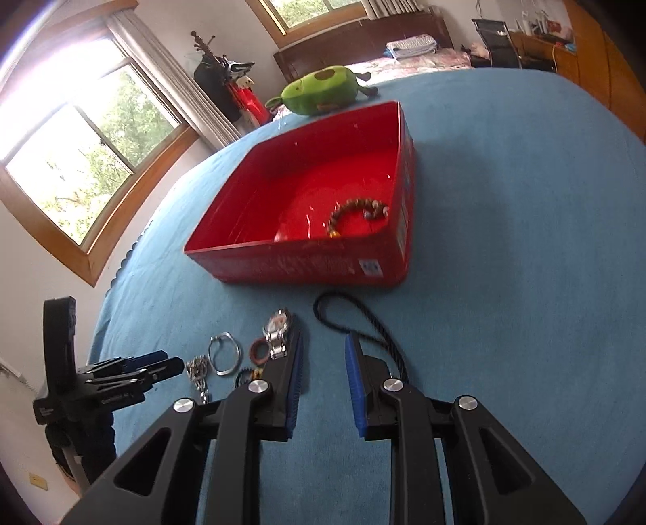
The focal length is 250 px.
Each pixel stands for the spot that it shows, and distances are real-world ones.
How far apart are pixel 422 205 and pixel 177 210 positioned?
2.164 feet

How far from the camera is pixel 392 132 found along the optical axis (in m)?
0.29

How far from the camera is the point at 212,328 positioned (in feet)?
0.91

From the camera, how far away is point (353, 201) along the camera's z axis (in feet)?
0.87

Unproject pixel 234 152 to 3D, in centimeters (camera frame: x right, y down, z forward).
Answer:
(-26.8, -37.2, 65.2)

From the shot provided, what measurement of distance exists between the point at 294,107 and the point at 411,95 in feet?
0.89

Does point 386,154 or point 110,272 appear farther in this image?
point 110,272

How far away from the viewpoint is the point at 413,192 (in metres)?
0.24

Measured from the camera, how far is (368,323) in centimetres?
19.5

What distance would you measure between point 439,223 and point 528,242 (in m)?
0.09

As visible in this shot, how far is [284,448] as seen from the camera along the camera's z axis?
6.54 inches

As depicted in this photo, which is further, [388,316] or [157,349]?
[157,349]

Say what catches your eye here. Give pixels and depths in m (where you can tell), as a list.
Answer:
- cord (363, 311)
- green plush toy (323, 93): 0.436 m
- red box (303, 263): 0.204 m
- brown bead bracelet (355, 210)
- watch (279, 327): 0.214 m

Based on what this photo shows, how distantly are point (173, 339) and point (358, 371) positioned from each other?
1.043 feet

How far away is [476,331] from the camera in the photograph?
152 mm

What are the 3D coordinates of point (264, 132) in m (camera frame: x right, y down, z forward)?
(-0.169, -0.416, 0.620)

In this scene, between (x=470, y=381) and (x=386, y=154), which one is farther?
(x=386, y=154)

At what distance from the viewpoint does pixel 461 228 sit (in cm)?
19.9
